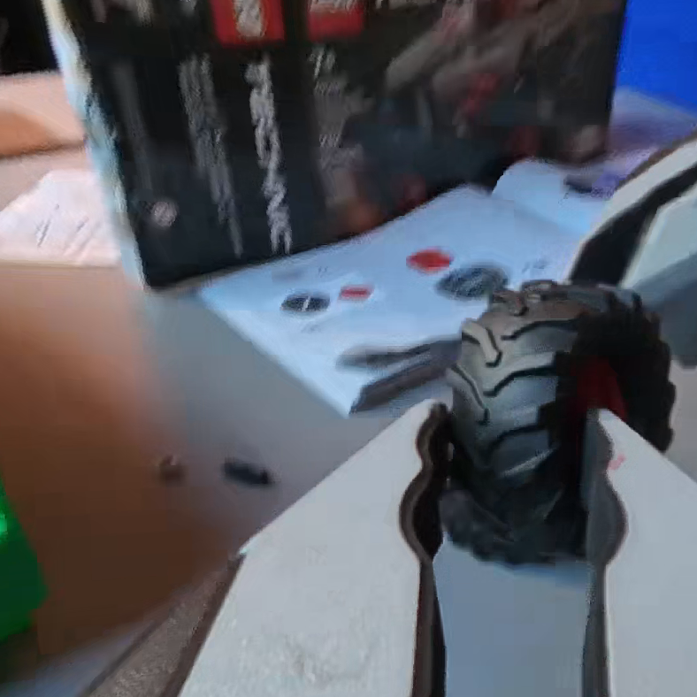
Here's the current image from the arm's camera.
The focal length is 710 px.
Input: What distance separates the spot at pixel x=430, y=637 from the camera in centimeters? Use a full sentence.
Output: The spot at pixel x=430, y=637 appears at a camera distance of 7.7 centimetres.
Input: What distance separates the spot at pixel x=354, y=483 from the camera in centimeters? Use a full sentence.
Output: The spot at pixel x=354, y=483 appears at a camera distance of 10.8 centimetres.
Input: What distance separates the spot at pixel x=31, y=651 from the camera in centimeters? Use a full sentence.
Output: The spot at pixel x=31, y=651 appears at a camera distance of 21.5 centimetres.
